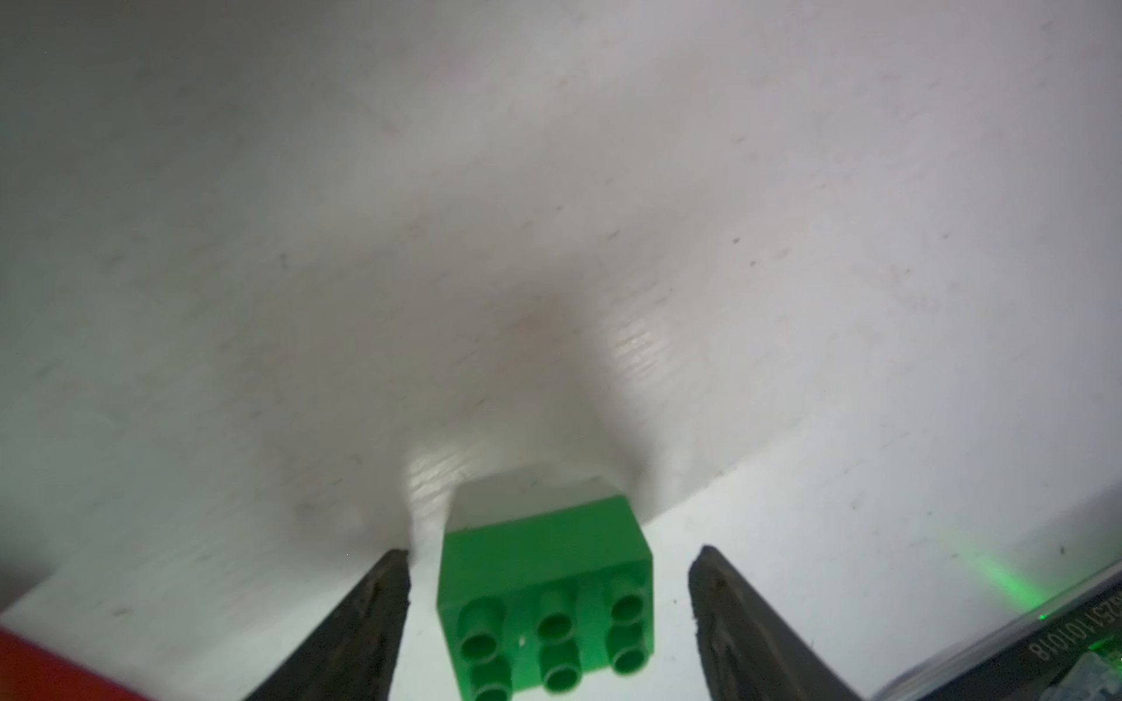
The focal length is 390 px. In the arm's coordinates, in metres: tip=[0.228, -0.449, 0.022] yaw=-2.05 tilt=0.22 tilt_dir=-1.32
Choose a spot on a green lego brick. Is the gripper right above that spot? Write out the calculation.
Green lego brick: at (547, 585)
Going straight down, the gripper lands at: (555, 567)
Offset right in the image ≈ -0.004 m
Offset up in the image ≈ 0.007 m (measured in the arm's xy plane; from this camera angle, the point appears below the landing spot)
Image right, in the arm's axes = (cos(yaw), sin(yaw)) = (cos(-2.05), sin(-2.05)) = (-0.461, -0.887)
Image up, in the arm's axes = (-sin(yaw), cos(yaw)) = (0.887, -0.461)
Move = offset right × image right + offset up × image up = -0.004 × (-0.461, -0.887) + 0.007 × (0.887, -0.461) = (0.008, 0.000) m
New position = tip + move = (0.228, -0.449) + (0.008, 0.000) = (0.236, -0.449) m
Distance to move = √(0.008² + 0.000²) = 0.008 m
Lined up (within 0.02 m)? 0.008 < 0.02, so yes
